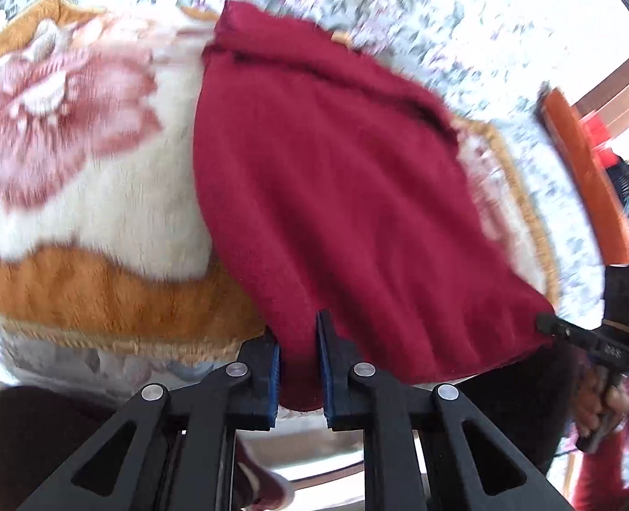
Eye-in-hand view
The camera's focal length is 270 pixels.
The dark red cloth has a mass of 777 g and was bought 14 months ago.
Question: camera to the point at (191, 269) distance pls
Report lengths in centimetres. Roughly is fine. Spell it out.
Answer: thirteen centimetres

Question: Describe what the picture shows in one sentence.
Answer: A black two-jawed gripper holds the edge of a dark red cloth spread over a fluffy floral blanket on a bed, while another gripper holds the cloth's right corner.

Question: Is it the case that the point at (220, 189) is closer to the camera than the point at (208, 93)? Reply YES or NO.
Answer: YES

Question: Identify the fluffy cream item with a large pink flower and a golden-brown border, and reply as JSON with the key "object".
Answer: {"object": "blanket"}

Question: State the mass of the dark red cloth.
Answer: The dark red cloth has a mass of 777 g.

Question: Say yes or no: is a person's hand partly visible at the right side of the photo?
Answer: Yes, a hand is visible there.

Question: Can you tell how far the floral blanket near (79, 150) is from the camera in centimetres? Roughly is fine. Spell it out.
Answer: twelve centimetres

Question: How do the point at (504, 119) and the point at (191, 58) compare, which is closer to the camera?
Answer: the point at (191, 58)

